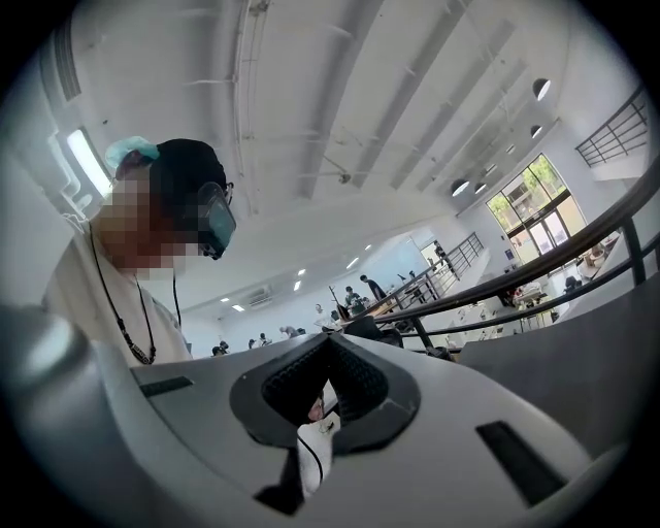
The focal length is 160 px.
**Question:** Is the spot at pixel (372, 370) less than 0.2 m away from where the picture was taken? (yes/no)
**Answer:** Yes.

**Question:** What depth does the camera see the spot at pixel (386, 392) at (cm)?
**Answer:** It's about 5.7 cm away.

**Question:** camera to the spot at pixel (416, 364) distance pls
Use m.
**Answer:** It's roughly 0.068 m from the lens.

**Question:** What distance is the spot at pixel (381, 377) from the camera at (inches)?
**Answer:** The depth is 2.6 in.

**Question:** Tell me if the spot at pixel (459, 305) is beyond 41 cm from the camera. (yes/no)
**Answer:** Yes.

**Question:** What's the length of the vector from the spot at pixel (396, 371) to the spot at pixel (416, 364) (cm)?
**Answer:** 1.2 cm

